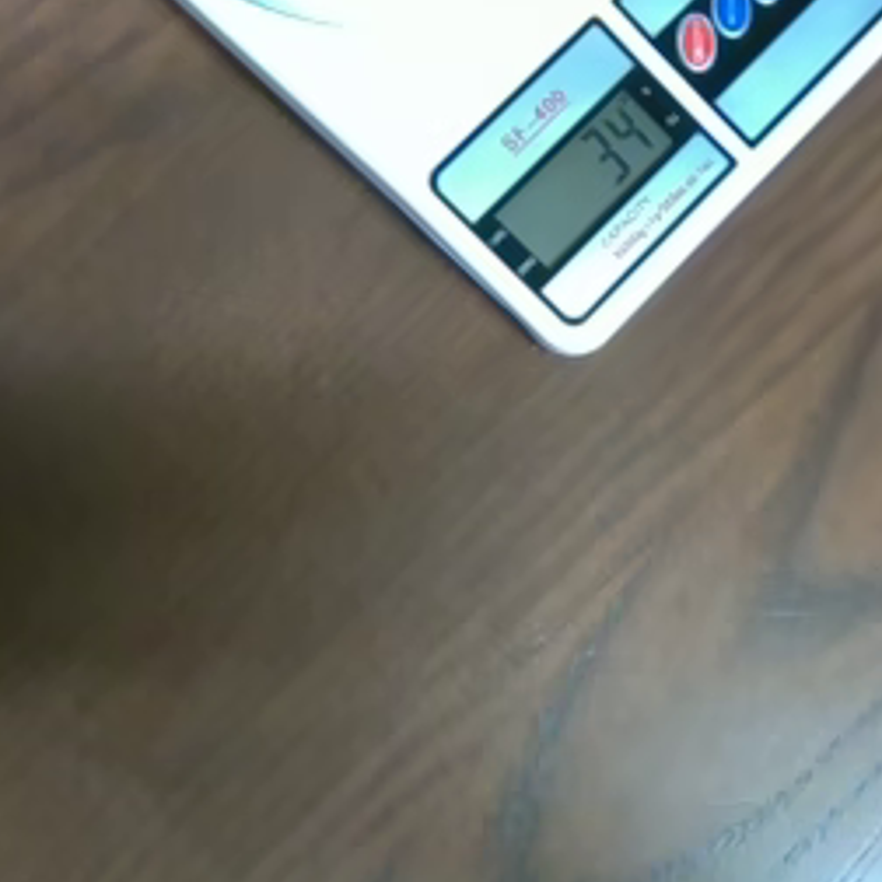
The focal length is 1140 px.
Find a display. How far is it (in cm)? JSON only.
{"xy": [607, 159], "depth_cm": 30.7}
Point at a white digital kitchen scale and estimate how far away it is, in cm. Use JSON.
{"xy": [568, 92], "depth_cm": 30.6}
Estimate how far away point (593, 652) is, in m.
0.310
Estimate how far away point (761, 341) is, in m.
0.326
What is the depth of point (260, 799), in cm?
29.4
